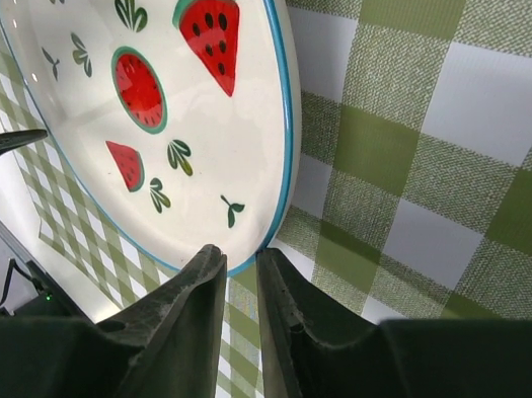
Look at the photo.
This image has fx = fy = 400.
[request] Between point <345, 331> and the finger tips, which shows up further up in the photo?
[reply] The finger tips.
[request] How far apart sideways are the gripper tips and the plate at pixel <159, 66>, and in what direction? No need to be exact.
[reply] Left: 3 centimeters.
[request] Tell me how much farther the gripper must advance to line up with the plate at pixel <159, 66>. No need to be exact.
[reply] 7 centimeters.
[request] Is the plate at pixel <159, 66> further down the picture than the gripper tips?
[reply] No.
